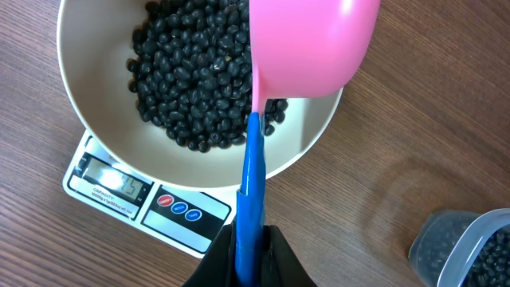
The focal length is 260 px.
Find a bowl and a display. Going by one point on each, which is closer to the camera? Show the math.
Bowl: at (98, 22), depth: about 16.2 cm
Display: at (108, 176), depth: about 23.0 cm
Comparison: 16.2 < 23.0
Closer: bowl
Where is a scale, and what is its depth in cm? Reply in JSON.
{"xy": [183, 216], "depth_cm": 23.8}
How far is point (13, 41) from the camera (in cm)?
23.4
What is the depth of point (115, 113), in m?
0.175
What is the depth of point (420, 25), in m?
0.267
